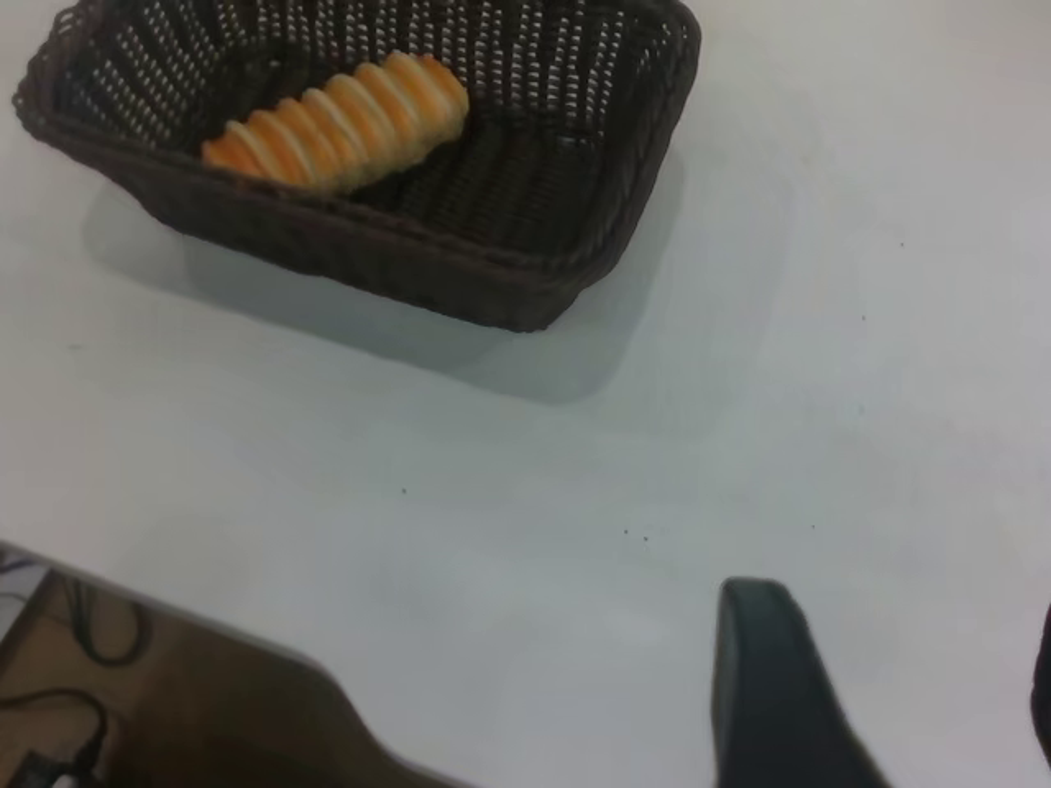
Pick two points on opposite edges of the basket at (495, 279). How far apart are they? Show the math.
Real size ~ 26.4 cm
Edge pixels: (84, 165), (660, 165)
Apparent size = 660 - 84 = 576 px
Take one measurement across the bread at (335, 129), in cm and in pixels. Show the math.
Real size ~ 5.3 cm
Edge pixels: (319, 89), (360, 186)
Apparent size = sqrt((360 - 319)**2 + (186 - 89)**2) = 105 px
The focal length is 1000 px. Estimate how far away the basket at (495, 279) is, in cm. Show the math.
Depth = focal length * real size / apparent size = 1000 * 26.4 / 576 = 45.8 cm
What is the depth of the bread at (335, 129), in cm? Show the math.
Depth = focal length * real size / apparent size = 1000 * 5.3 / 105 = 50.5 cm
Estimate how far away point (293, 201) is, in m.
0.43
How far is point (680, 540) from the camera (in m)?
0.46
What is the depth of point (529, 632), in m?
0.44
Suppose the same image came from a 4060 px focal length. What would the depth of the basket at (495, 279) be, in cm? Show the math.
Depth = focal length * real size / apparent size = 4060 * 26.4 / 576 = 186.1 cm
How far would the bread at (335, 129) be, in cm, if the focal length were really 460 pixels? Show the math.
Depth = focal length * real size / apparent size = 460 * 5.3 / 105 = 23.2 cm
